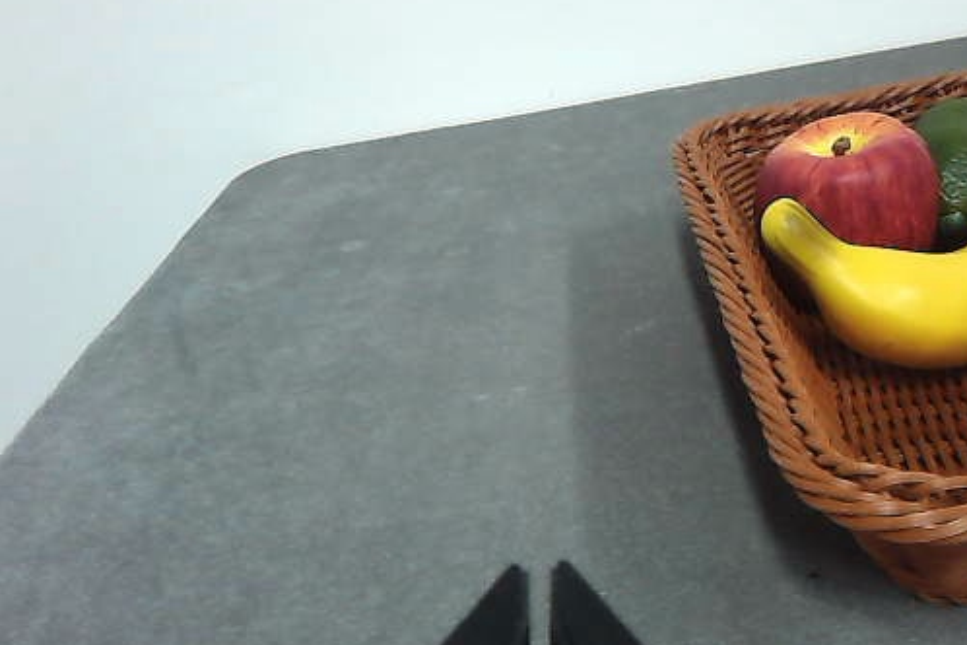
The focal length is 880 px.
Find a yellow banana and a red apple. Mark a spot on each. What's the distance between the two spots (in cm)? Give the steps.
Yellow banana: at (903, 307), depth ≈ 28.8 cm
Red apple: at (861, 171), depth ≈ 32.4 cm
Offset across the image ≈ 5.3 cm
Depth offset = 32.4 − 28.8 = 3.6 cm
Distance = √(offset across the image² + depth offset²) = √(5.3² + 3.6²) = 6.4 cm
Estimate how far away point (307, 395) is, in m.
0.405
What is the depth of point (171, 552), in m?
0.328
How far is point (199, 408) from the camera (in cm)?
41.1
